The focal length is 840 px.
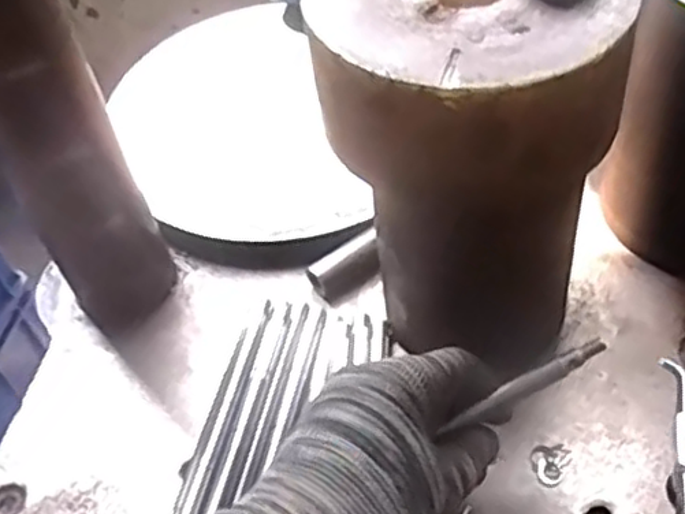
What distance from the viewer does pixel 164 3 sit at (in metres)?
1.100

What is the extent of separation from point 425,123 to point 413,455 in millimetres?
140

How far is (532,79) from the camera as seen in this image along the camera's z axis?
325 millimetres

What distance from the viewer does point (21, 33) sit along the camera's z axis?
1.351 ft

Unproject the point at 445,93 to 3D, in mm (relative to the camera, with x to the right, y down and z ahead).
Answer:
(41, -63, 329)

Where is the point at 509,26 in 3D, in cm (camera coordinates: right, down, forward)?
(7.0, -9.5, 34.9)

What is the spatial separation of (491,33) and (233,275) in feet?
0.909

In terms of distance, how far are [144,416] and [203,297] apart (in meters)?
0.092

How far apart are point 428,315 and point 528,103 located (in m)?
0.171

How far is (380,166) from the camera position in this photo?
383 millimetres

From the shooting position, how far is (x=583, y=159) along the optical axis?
38.1cm

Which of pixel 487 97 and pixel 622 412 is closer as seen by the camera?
pixel 487 97

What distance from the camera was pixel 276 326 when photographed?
1.670 feet

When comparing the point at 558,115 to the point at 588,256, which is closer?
the point at 558,115

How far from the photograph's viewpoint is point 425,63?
1.103ft

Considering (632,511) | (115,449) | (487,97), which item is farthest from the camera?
(115,449)

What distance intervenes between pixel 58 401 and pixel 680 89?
0.407 meters

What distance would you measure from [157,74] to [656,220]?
0.402m

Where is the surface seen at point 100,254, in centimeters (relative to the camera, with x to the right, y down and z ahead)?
(-13.9, 0.0, 50.7)

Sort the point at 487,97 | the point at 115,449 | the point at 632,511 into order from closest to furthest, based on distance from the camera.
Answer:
the point at 487,97 → the point at 632,511 → the point at 115,449

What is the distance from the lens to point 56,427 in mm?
504

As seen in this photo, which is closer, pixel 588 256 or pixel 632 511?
pixel 632 511

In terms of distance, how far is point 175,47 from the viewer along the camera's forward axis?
701mm
